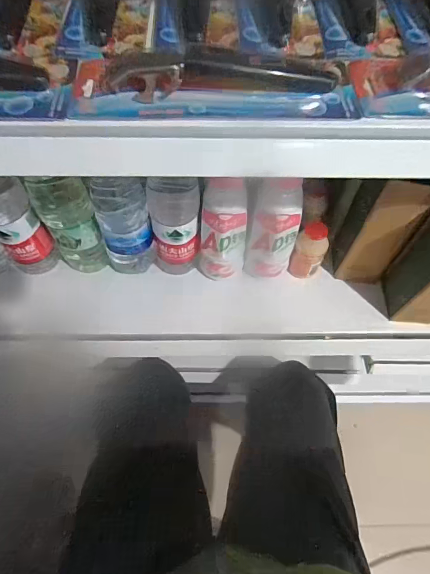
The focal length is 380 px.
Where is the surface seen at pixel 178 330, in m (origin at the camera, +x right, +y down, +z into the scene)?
(-0.060, 0.072, 0.631)

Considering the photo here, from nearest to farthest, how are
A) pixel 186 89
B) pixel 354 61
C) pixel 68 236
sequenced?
pixel 186 89 → pixel 354 61 → pixel 68 236

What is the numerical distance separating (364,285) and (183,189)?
29.9 centimetres

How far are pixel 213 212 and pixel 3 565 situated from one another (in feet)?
1.50

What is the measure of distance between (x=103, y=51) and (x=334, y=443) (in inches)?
23.99

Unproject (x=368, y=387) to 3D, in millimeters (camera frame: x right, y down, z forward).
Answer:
(318, 208, 783)

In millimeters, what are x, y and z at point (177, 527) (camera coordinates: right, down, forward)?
(-56, 362, 571)

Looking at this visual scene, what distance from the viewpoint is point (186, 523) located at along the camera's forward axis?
57.9 cm

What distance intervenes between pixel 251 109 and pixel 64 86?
14.2 cm

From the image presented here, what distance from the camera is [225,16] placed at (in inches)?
13.30

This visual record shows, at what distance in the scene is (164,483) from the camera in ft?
1.93

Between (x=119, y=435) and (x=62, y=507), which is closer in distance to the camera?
(x=62, y=507)

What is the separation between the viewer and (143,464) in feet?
1.91

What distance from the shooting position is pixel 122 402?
1.962 feet

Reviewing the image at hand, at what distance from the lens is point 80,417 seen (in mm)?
552

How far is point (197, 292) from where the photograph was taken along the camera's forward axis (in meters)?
0.62

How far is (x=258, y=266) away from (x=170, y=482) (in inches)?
14.30

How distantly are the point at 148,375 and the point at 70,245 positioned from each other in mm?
254

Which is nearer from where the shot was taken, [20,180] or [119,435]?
[20,180]

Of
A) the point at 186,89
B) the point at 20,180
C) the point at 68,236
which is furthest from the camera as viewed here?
the point at 68,236

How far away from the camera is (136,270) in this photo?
56.1 cm

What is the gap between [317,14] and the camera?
0.34 meters

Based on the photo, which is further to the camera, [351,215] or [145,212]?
[351,215]
